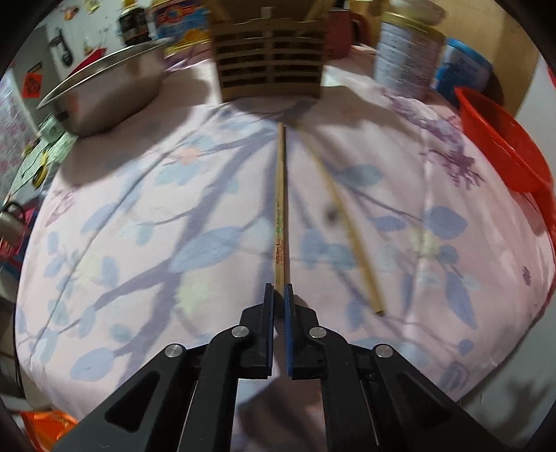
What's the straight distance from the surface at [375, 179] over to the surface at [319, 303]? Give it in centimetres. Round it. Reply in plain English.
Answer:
The surface at [375, 179] and the surface at [319, 303] are 12 centimetres apart.
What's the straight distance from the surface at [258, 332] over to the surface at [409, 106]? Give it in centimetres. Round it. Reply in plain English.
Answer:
The surface at [258, 332] and the surface at [409, 106] are 40 centimetres apart.
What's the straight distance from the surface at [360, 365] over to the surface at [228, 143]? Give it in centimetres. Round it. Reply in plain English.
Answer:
The surface at [360, 365] and the surface at [228, 143] are 21 centimetres apart.
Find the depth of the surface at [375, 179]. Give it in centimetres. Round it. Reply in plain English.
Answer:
The z-distance from the camera to the surface at [375, 179] is 18 centimetres.
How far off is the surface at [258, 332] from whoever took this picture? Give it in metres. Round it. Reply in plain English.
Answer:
The surface at [258, 332] appears at a camera distance of 0.08 metres.
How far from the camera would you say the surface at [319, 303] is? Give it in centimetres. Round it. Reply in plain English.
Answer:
Measured from the camera, the surface at [319, 303] is 13 centimetres away.
